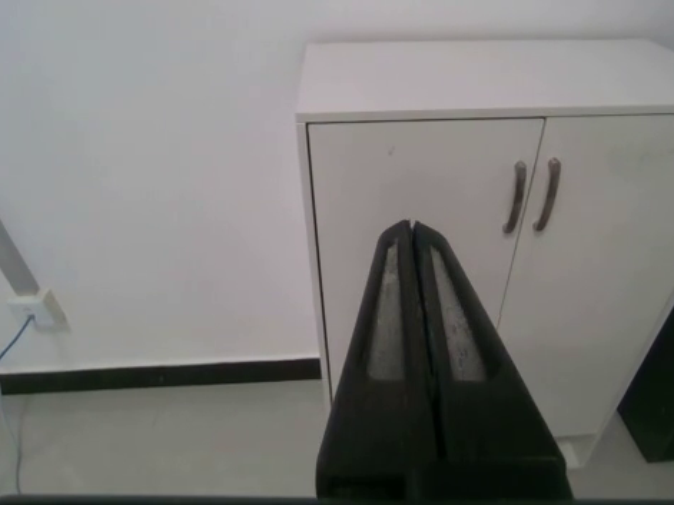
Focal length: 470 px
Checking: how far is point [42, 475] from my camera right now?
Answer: 106.3 cm
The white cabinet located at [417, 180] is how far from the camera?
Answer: 53.6 cm
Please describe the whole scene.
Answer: A black two-fingered gripper points into a plain room, with its fingers close together in front of a white cabinet that has two doors and curved metal handles. Behind it is a white wall with a dark baseboard and a pale floor. On the left, a blue cable runs from a small white fitting on the wall, and part of a dark object shows at the right edge.
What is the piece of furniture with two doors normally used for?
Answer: Storing things
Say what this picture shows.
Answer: A black gripper is held in front of a white two-door cabinet standing against a white wall.
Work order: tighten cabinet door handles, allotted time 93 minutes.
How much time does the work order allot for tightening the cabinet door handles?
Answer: The work order allots 93 minutes.
